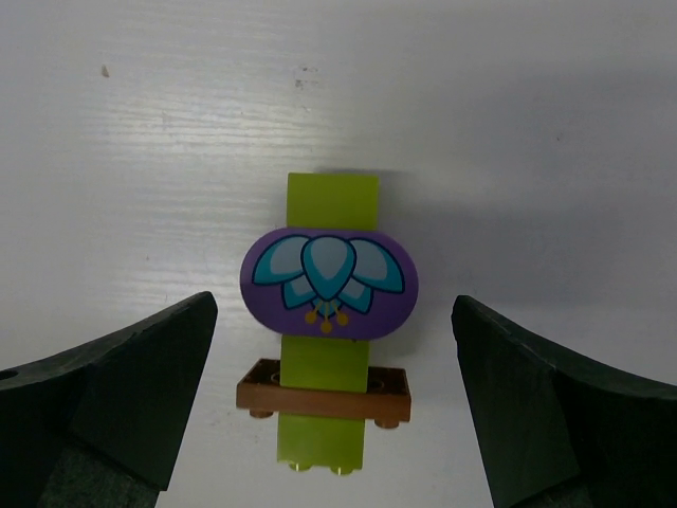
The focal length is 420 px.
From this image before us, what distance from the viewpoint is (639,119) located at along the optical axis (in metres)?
0.15

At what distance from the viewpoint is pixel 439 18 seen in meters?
0.15

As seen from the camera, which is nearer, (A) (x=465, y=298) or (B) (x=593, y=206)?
(A) (x=465, y=298)

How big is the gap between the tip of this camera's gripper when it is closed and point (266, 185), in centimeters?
5.7

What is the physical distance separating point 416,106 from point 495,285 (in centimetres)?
8.0

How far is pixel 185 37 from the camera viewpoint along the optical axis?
6.21 inches

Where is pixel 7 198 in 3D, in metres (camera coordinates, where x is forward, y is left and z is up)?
(0.180, 0.149, 0.023)

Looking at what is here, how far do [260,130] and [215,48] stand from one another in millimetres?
35

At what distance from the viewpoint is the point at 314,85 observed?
6.25 inches

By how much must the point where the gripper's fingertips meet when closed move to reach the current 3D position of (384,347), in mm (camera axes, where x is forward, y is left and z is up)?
(37, -22, -24)

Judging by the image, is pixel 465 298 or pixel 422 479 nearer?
pixel 465 298

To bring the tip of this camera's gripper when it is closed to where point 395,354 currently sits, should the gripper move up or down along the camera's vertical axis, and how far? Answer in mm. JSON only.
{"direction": "down", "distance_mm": 27}

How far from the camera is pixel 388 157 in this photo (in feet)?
0.54

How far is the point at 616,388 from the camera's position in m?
0.07

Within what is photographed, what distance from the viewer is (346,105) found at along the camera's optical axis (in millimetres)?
160

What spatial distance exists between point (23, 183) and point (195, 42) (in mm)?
98

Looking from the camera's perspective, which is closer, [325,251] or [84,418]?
[84,418]

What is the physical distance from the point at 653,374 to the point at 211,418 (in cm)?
20.4

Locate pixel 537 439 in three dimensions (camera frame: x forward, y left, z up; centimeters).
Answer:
(8.2, -3.8, -3.8)

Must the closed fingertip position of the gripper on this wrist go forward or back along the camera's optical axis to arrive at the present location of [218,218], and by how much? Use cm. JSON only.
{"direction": "forward", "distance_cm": 2.6}

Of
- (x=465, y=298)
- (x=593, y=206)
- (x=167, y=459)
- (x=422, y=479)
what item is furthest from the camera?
(x=422, y=479)

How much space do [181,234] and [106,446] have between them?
0.351 feet

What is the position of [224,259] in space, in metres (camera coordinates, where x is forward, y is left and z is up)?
(0.180, 0.053, -0.003)

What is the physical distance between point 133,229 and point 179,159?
38 mm

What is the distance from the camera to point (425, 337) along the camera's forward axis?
18.3cm

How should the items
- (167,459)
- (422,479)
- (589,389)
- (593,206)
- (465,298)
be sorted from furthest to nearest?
(422,479) → (593,206) → (465,298) → (167,459) → (589,389)

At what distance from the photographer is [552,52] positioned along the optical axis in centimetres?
15.0
